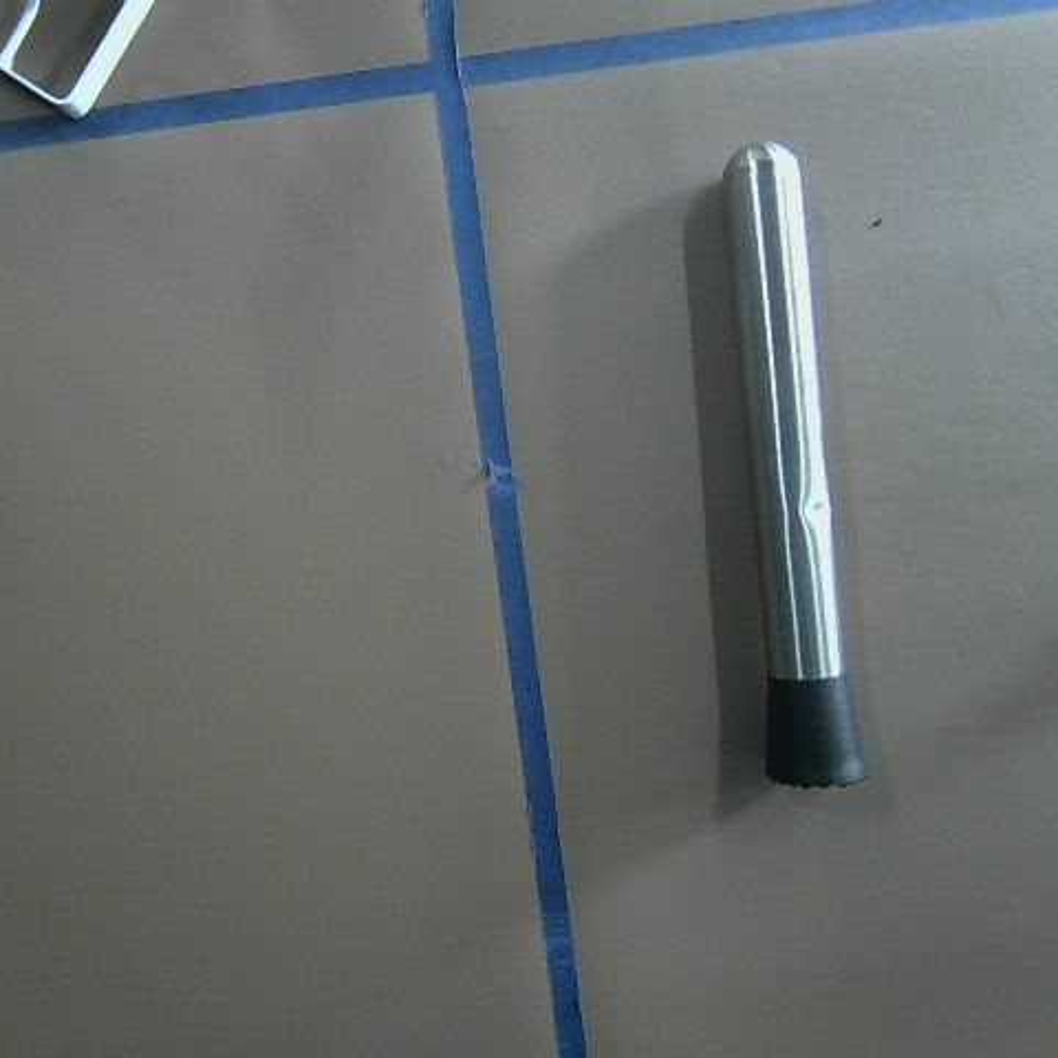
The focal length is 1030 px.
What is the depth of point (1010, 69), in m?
0.339
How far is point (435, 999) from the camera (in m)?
0.363
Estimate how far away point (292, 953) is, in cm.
36.2
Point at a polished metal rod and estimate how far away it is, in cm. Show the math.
Pixel: (816, 748)
Opposite edges: (749, 147), (818, 784)
Apparent size = √((818 − 749)² + (784 − 147)²) = 641 px
Real size ≈ 20.7 cm
Depth = focal length × real size / apparent size = 1030 × 20.7 / 641 = 33.3 cm
